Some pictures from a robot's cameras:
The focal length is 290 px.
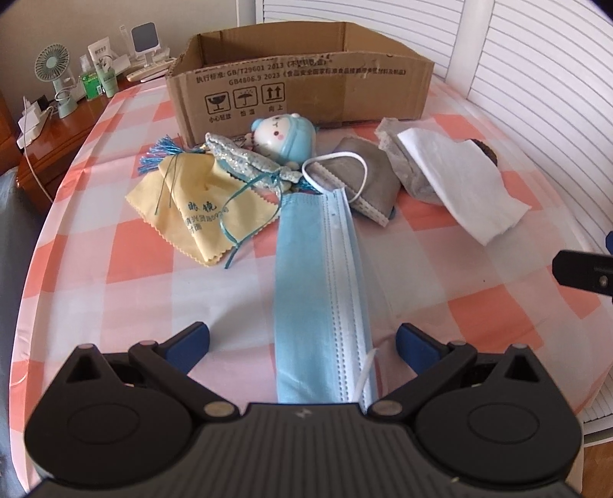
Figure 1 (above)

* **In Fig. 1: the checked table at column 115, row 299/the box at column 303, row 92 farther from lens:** the box
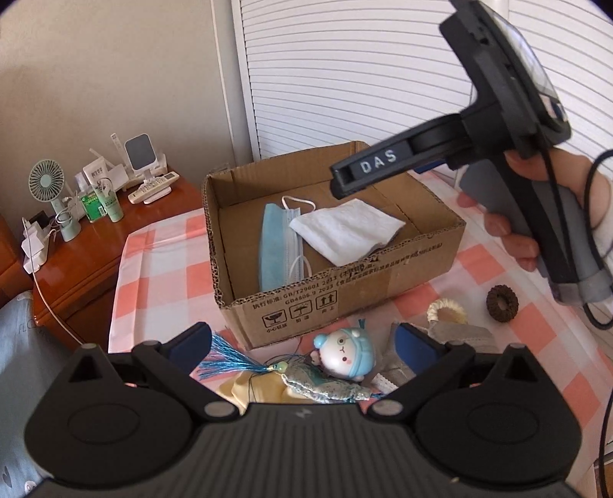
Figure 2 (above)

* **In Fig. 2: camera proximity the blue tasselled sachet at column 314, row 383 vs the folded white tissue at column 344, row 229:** the blue tasselled sachet
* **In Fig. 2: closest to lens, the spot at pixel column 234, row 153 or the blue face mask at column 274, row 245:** the blue face mask at column 274, row 245
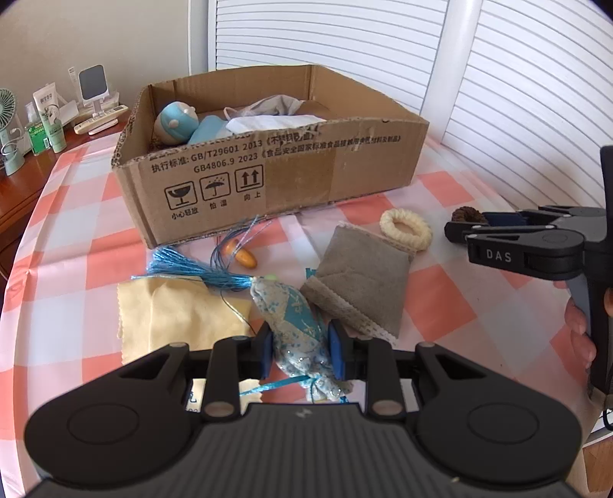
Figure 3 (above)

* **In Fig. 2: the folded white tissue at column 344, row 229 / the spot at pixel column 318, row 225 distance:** 33 millimeters
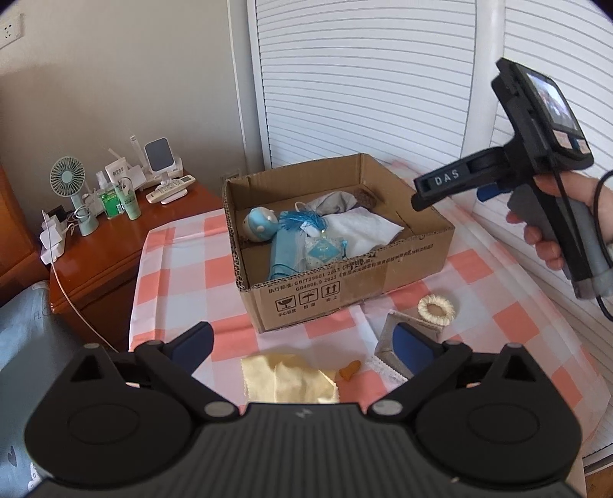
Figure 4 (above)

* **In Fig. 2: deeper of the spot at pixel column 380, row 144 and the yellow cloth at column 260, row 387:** the yellow cloth at column 260, row 387
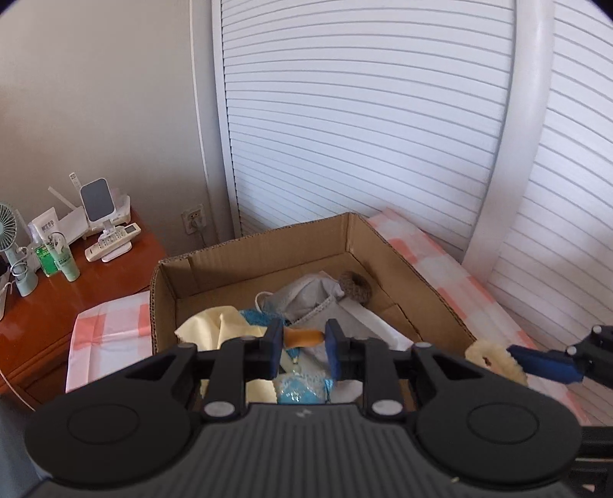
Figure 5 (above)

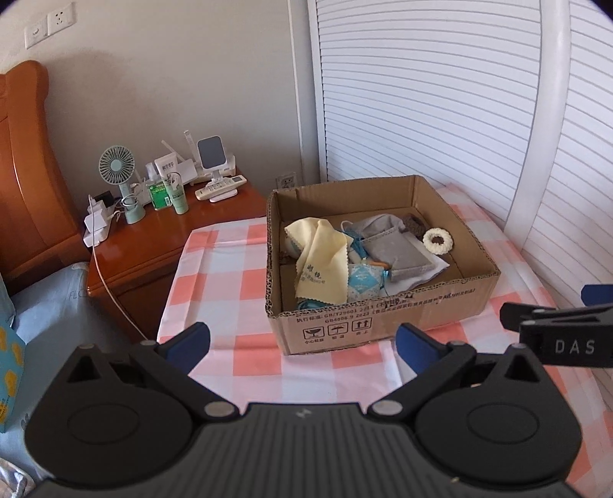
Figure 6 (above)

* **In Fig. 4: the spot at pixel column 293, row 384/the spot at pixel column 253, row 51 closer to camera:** the spot at pixel column 293, row 384
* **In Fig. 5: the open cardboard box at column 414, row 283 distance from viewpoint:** 274 millimeters
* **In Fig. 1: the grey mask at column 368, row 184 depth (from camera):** 196 millimeters
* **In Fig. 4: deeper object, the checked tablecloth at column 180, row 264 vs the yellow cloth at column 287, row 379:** the checked tablecloth
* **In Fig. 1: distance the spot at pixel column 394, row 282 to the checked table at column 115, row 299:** 181 millimeters
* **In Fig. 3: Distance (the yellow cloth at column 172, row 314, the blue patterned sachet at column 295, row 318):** 68 millimeters
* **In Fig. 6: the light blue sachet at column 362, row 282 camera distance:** 326 millimeters
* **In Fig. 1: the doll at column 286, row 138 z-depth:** 193 millimeters
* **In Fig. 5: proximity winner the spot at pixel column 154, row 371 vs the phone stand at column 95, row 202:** the spot at pixel column 154, row 371
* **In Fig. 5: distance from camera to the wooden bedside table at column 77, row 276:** 445 millimeters
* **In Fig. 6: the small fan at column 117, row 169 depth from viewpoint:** 588 millimeters
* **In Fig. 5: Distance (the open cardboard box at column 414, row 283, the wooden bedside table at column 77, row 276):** 598 millimeters
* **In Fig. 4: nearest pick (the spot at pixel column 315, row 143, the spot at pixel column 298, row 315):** the spot at pixel column 298, row 315
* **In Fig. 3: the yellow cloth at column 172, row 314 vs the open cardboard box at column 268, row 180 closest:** the yellow cloth
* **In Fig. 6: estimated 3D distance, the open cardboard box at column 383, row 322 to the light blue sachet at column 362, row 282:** 61 millimeters
